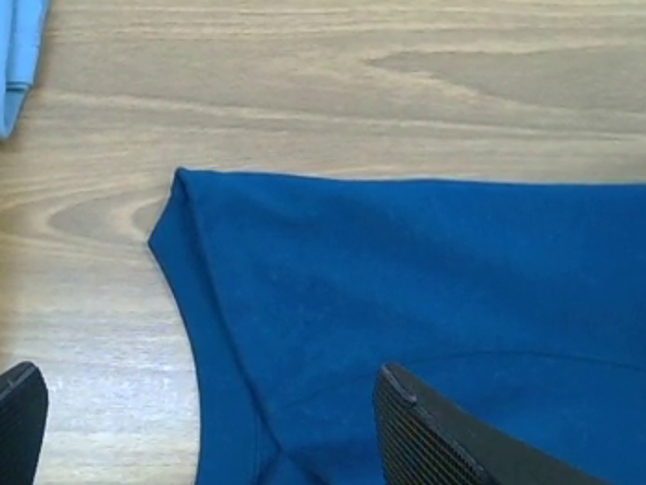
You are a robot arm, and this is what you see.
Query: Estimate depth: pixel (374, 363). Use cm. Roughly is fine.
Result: roughly 29 cm
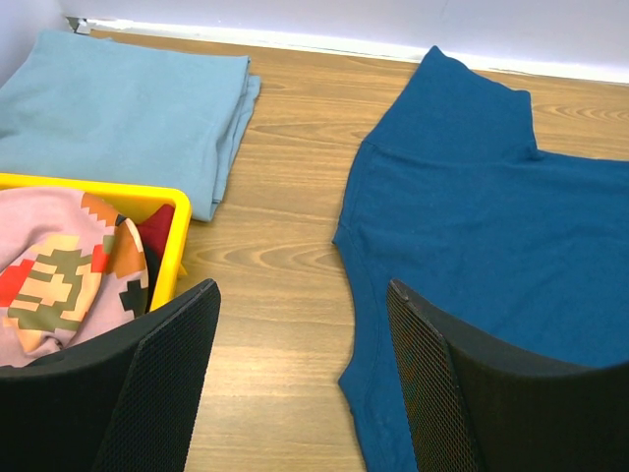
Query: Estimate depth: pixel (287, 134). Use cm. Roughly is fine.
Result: roughly 46 cm
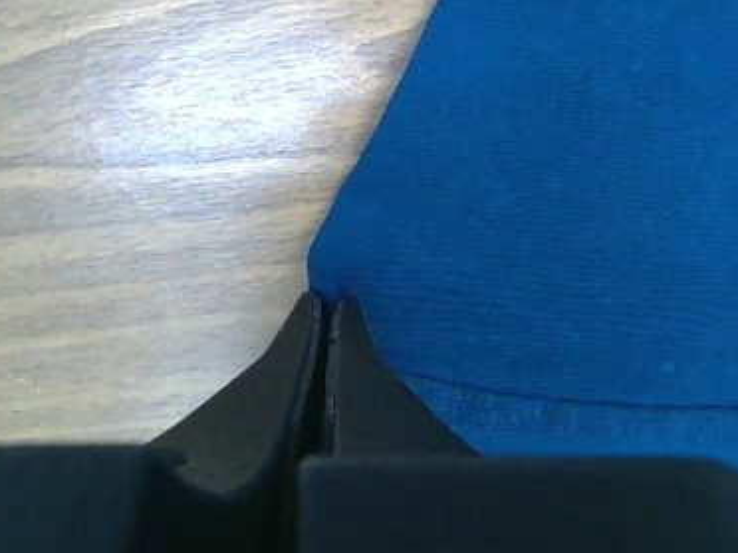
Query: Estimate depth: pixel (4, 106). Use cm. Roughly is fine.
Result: roughly 15 cm
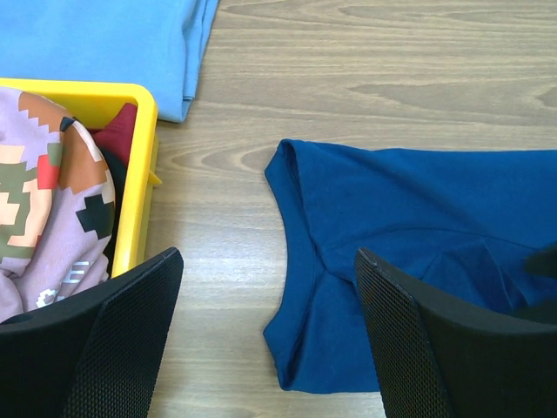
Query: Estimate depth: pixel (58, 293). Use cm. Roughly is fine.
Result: roughly 20 cm
